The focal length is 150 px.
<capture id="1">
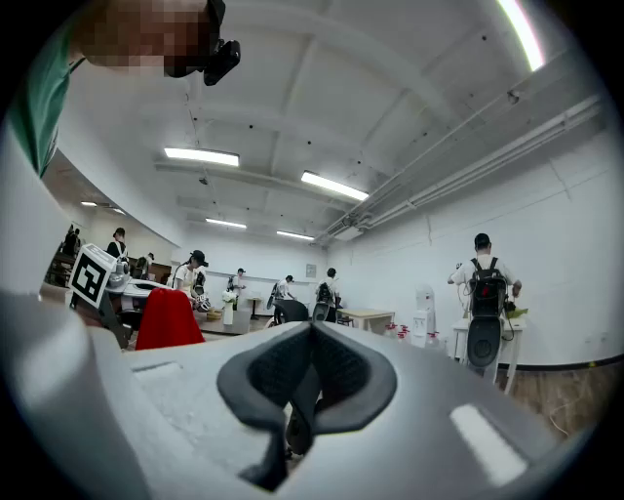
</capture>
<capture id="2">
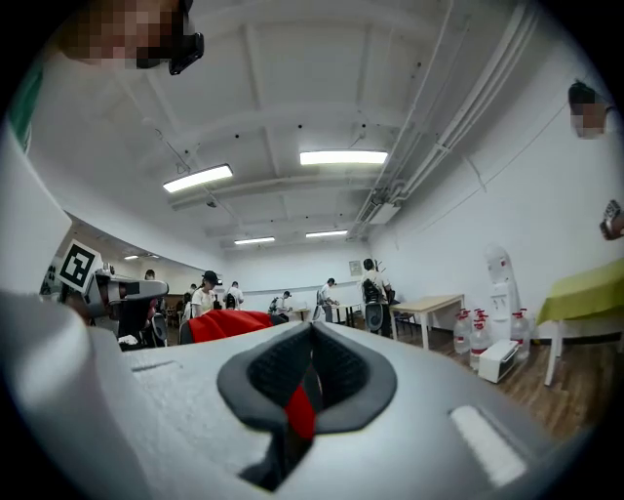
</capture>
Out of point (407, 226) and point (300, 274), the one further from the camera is point (300, 274).
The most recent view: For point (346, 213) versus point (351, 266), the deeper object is point (351, 266).
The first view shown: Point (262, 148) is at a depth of 2.56 m.
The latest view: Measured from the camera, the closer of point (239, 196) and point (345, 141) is point (345, 141).
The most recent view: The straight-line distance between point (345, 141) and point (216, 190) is 2.97 m.
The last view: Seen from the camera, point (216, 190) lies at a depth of 2.91 m.
